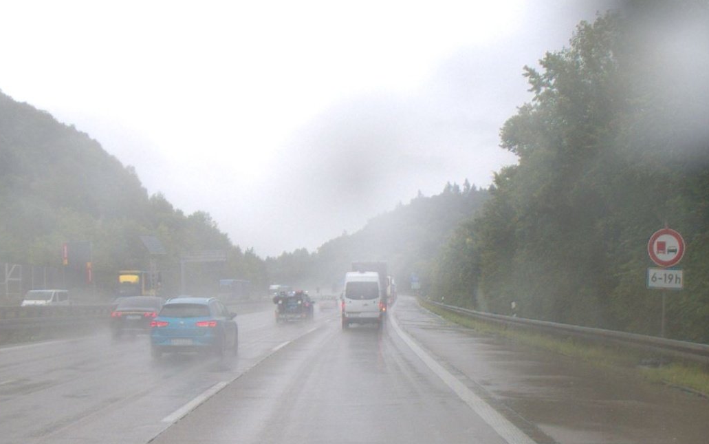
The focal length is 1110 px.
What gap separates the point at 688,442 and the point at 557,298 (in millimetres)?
3826

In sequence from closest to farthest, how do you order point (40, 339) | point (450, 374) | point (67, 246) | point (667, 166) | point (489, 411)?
point (489, 411)
point (450, 374)
point (667, 166)
point (40, 339)
point (67, 246)

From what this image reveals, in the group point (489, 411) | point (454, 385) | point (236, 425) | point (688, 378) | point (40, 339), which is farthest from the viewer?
point (40, 339)

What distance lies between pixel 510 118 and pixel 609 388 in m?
28.7

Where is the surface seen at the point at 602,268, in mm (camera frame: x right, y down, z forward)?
(5169, 925, 23168)

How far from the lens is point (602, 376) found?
75.5ft

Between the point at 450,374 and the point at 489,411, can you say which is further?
the point at 450,374

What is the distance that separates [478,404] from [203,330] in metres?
10.4

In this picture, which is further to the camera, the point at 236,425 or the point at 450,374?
the point at 450,374

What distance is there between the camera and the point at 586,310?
23.2 metres

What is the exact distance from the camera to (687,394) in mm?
22657

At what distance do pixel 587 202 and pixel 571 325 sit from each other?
2488mm

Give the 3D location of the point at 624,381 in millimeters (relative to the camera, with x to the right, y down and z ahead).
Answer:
(5585, 3134, 22894)

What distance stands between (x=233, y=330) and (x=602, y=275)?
8106 mm

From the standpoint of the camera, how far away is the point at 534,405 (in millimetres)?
23192

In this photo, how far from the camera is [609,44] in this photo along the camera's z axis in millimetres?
44423

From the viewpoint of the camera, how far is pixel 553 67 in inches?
1613

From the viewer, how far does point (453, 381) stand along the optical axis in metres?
19.4

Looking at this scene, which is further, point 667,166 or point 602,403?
point 667,166

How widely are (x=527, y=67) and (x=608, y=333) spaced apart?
91.8 ft

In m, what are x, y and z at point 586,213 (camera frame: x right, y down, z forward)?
(4.86, -0.16, 23.29)

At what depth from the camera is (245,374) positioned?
20435mm

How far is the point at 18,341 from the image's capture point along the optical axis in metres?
34.5
